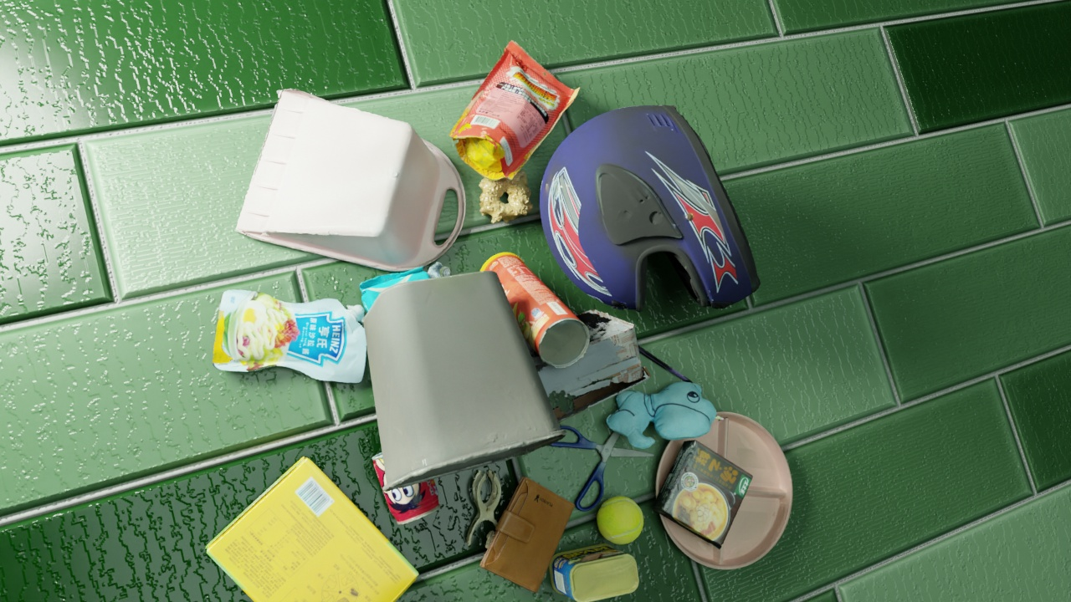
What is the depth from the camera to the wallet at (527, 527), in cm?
104.3
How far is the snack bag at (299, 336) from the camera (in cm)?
100.7
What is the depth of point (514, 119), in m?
1.07
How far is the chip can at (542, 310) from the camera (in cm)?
101.5
